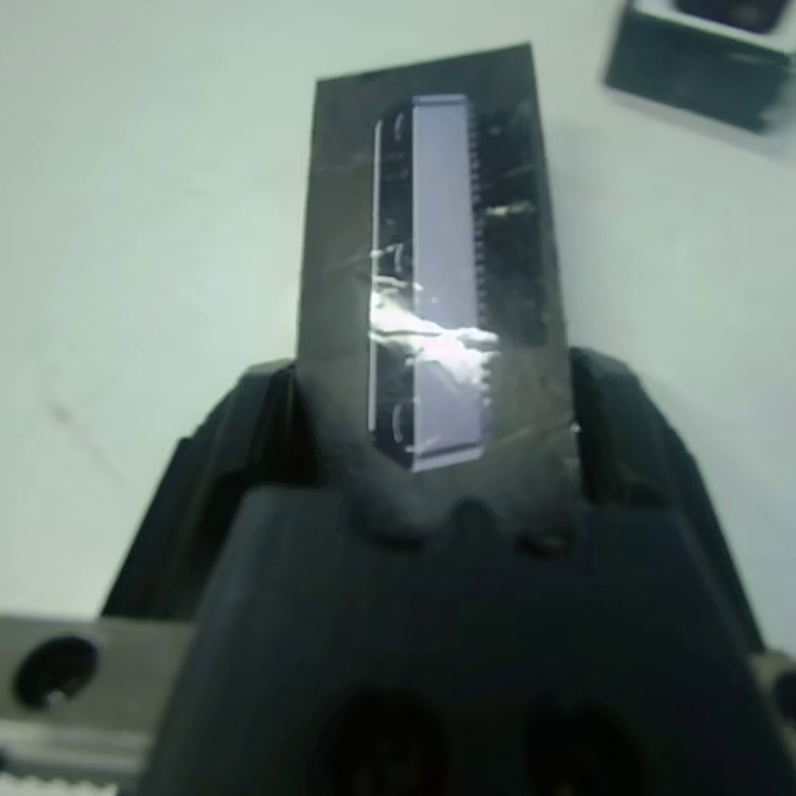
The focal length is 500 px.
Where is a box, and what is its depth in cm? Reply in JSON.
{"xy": [431, 364], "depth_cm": 9.1}
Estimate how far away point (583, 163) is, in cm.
13.5
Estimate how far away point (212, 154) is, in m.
0.152
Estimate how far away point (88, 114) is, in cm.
16.4
